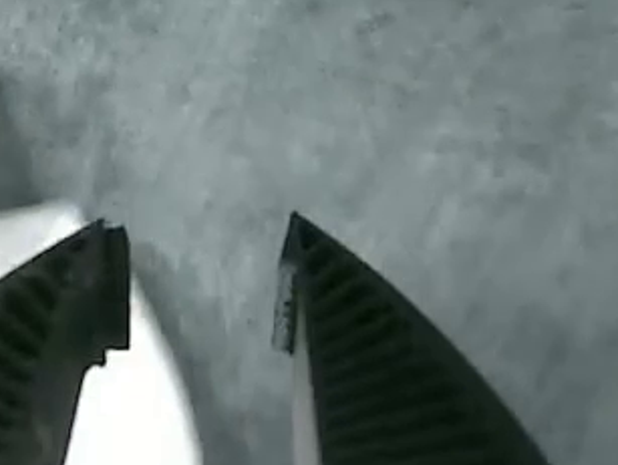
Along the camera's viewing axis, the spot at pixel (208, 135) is 19.3 centimeters out.
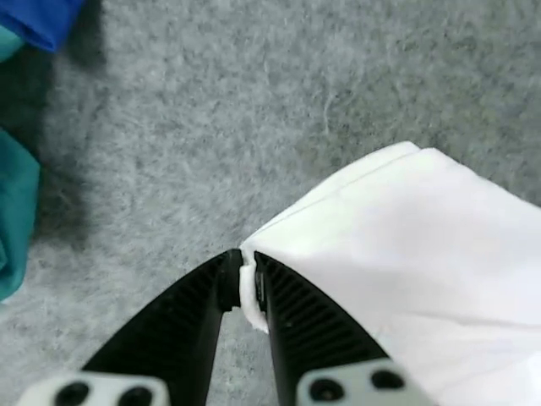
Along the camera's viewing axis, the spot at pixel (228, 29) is 15.3 centimeters out.
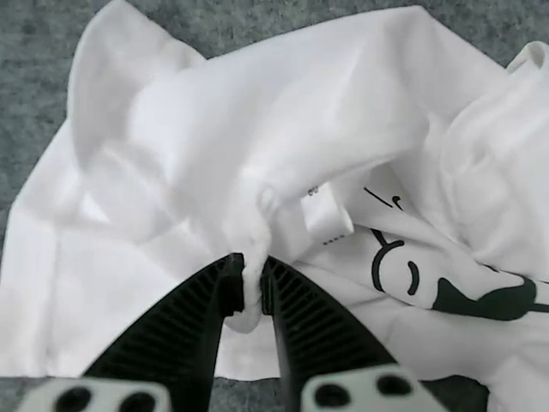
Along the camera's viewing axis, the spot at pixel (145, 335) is 9.3 centimeters out.
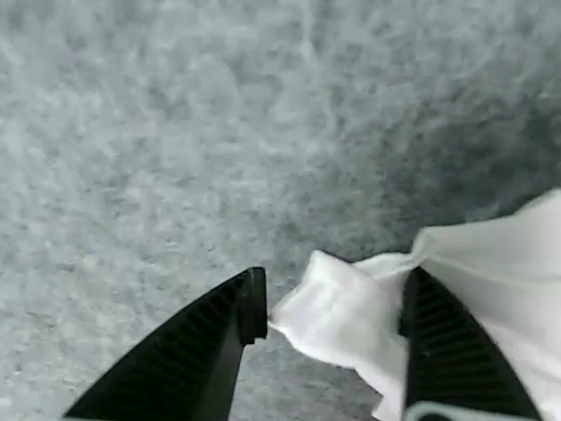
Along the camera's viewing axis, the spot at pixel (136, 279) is 14.3 centimeters out.
